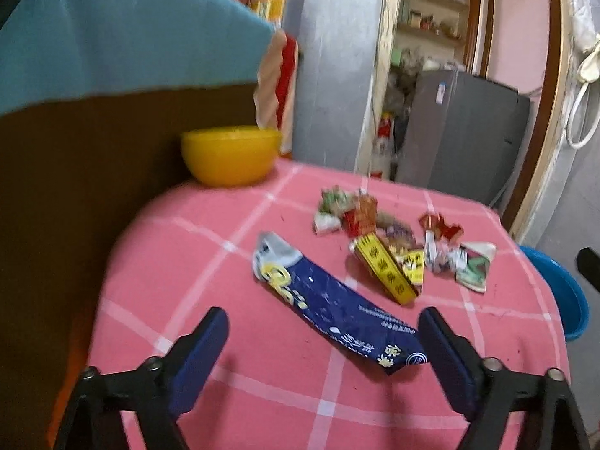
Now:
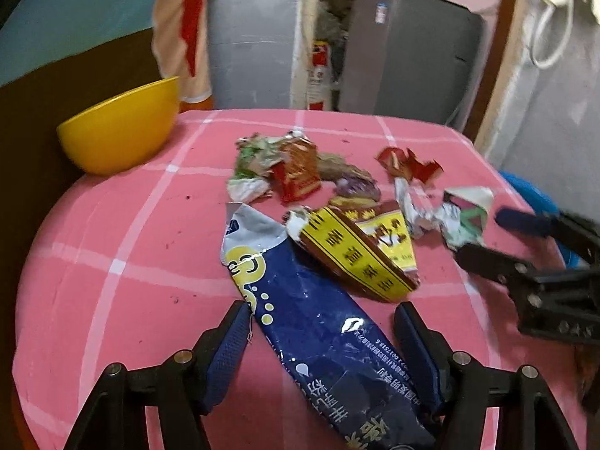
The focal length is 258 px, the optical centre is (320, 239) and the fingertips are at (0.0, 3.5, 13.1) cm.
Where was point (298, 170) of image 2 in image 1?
[363, 216]
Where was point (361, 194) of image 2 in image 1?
[402, 238]
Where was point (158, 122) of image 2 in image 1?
[262, 161]
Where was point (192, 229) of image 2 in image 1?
[286, 238]
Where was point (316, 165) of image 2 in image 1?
[374, 215]
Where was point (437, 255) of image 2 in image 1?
[448, 284]
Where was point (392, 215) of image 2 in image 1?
[417, 251]
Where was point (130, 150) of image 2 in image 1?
[238, 174]
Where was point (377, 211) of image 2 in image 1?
[409, 248]
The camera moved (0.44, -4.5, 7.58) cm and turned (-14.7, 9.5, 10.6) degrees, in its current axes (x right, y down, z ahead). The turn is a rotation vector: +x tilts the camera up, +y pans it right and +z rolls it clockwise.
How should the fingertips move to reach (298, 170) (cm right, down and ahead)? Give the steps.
In image 1: (363, 216)
Lens distortion: small
With the camera's turn undone = (363, 216) rotated by (14.7, -9.5, -10.6) degrees = (310, 143)
Parallax in y = 143 - 170 = -27 px
Pixels from centre = 143 - 239 = -96 px
Depth = (focal length * move down - pixels from centre * move ahead) / parallax = (258 * (-4.5) - (-96) * 7.58) / (-27) = (-1161 - (-727.68)) / (-27) = -433.32 / (-27) = 16.0 cm
Right of the camera = (x - centre x) * depth / focal length = (298 - 320) * 16.0 / 258 = -1.4 cm
Down from the camera = (y - centre y) * depth / focal length = (170 - 239) * 16.0 / 258 = -4.3 cm
From the fingertips = (right, down, depth) - fingertips = (-1.4, -4.3, 16.0) - (0.0, 3.5, 13.1) = (-1.4, -7.8, 2.9) cm
Between the fingers? no
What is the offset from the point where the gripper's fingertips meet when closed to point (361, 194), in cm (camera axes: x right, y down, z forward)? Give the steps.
In image 1: (402, 238)
Lens distortion: small
With the camera's turn undone = (402, 238) rotated by (14.7, -9.5, -10.6) degrees = (352, 160)
Parallax in y = 160 - 194 = -34 px
Pixels from centre = 160 - 239 = -79 px
Depth = (focal length * move down - pixels from centre * move ahead) / parallax = (258 * (-4.5) - (-79) * 7.58) / (-34) = (-1161 - (-598.82)) / (-34) = -562.18 / (-34) = 16.5 cm
Right of the camera = (x - centre x) * depth / focal length = (361 - 320) * 16.5 / 258 = 2.6 cm
Down from the camera = (y - centre y) * depth / focal length = (194 - 239) * 16.5 / 258 = -2.9 cm
From the fingertips = (right, down, depth) - fingertips = (2.6, -2.9, 16.5) - (0.0, 3.5, 13.1) = (2.6, -6.4, 3.4) cm
Between the fingers? no
